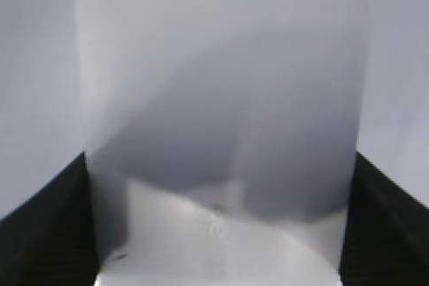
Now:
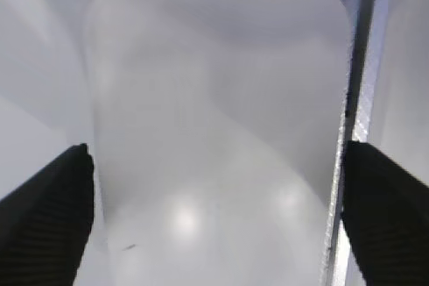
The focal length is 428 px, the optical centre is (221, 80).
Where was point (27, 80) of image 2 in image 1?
[351, 66]
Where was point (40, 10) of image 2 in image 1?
[381, 24]
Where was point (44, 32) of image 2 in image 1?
[376, 38]
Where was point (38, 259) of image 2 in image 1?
on the gripper
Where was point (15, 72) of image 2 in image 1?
[346, 59]
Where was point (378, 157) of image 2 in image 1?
on the gripper
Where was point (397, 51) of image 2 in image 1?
out of view
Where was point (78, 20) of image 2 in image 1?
[398, 36]
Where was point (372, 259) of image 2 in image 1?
on the gripper
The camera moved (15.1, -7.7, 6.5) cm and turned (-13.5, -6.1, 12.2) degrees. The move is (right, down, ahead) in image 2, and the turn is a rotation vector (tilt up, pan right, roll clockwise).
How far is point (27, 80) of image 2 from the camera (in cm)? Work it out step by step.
Match in image 1: (351, 66)
Lens distortion: small
Corrected for the turn = (351, 66) rotated by (13.5, 6.1, -12.2) degrees = (392, -75)
Disparity in x = 392 - 27 = 365 px
Pixels from centre = 392 - 221 = 171 px
Depth = (focal length * move right - pixels from centre * move ahead) / disparity = (428 * 15.1 - 171 * 6.5) / 365 = (6462.8 - 1111.5) / 365 = 5351.3 / 365 = 14.7 cm
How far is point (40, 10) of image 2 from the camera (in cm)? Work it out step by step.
Match in image 1: (381, 24)
Lens distortion: small
Corrected for the turn = (381, 24) rotated by (13.5, 6.1, -12.2) degrees = (420, -132)
Disparity in x = 420 - 40 = 380 px
Pixels from centre = 420 - 221 = 199 px
Depth = (focal length * move right - pixels from centre * move ahead) / disparity = (428 * 15.1 - 199 * 6.5) / 380 = (6462.8 - 1293.5) / 380 = 5169.3 / 380 = 13.6 cm
